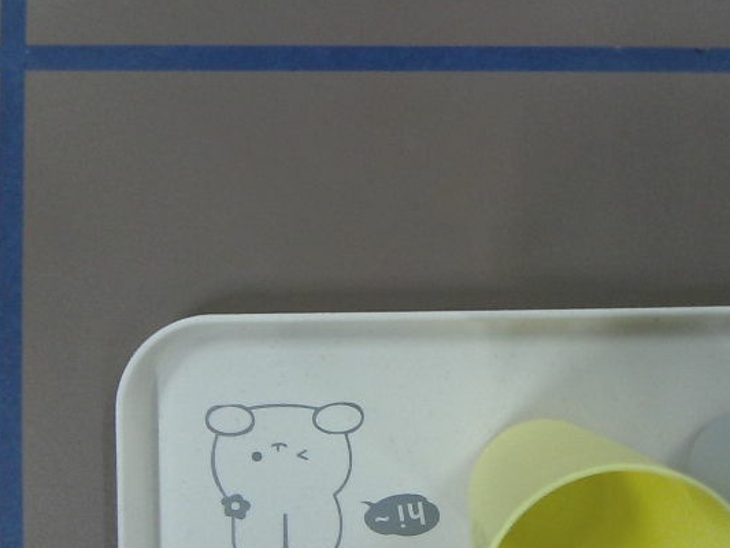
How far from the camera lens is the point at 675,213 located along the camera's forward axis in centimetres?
24.2

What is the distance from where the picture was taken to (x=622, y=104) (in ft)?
0.79

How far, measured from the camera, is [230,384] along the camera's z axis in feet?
0.80

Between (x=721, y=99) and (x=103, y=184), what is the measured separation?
0.24m

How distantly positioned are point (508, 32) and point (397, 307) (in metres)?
0.11

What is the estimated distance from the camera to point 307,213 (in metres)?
0.24

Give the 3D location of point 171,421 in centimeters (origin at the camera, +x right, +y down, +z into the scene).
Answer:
(-7.3, 5.5, 24.4)

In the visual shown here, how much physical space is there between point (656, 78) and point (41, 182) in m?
0.24

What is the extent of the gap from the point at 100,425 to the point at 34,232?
0.08 meters

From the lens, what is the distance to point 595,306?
24.3cm

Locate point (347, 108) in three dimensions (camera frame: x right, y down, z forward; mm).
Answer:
(-7, -63, 243)

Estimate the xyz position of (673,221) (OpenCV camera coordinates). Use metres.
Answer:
(0.119, -0.020, 0.242)

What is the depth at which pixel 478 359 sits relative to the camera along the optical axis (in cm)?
24.2

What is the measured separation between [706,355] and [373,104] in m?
0.16

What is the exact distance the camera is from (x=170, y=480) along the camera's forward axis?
0.24 metres

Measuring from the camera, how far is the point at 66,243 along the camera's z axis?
0.25m

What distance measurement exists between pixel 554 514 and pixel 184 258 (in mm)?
171

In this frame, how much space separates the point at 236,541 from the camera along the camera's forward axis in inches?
9.67
